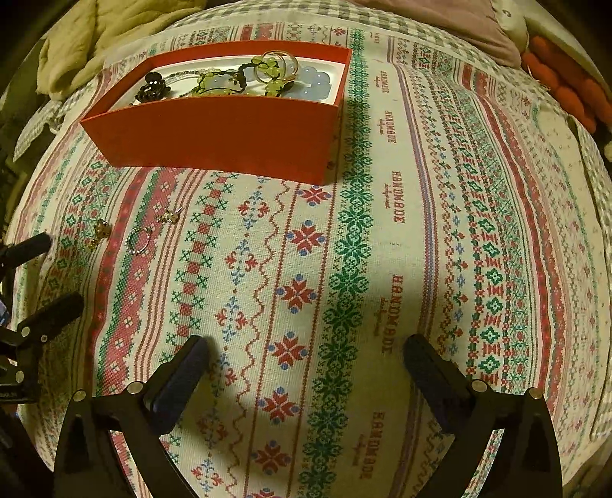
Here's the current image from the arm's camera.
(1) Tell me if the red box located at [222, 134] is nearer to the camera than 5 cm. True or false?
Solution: false
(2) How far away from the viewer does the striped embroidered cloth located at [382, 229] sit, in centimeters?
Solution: 12.1 cm
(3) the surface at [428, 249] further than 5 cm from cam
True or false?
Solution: true
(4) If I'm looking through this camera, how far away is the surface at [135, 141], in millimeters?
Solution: 105 mm
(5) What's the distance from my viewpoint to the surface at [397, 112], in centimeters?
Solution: 15.4 cm
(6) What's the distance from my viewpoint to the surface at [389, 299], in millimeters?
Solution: 110 mm
